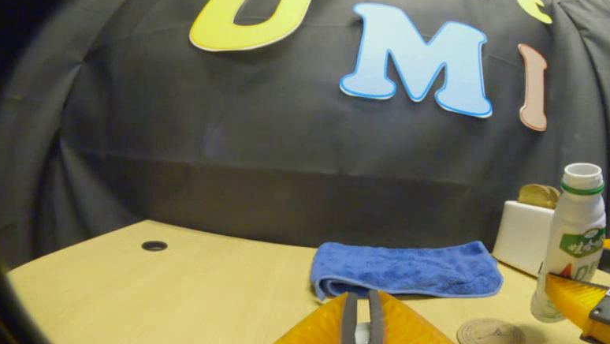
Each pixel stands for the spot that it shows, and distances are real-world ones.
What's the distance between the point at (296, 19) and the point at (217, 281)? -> 0.671 metres
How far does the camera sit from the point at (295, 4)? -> 0.549 metres
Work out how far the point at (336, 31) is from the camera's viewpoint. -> 0.545 metres
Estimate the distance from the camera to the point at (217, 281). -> 0.365 metres
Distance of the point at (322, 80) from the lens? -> 0.553 metres
